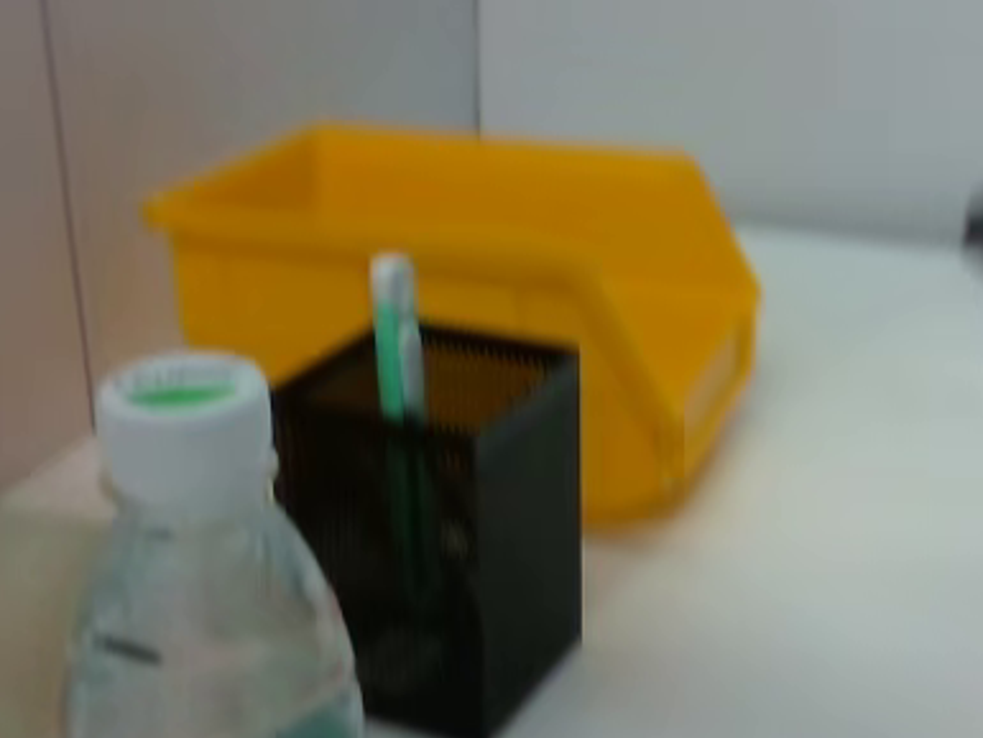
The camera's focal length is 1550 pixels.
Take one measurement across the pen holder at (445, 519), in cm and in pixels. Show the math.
Physical size ≈ 13.0 cm
Opposite edges: (426, 325), (426, 734)
Apparent size = 734 - 325 = 409 px
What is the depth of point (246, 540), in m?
0.292
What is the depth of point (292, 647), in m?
0.296
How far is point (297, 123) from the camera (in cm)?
81.0
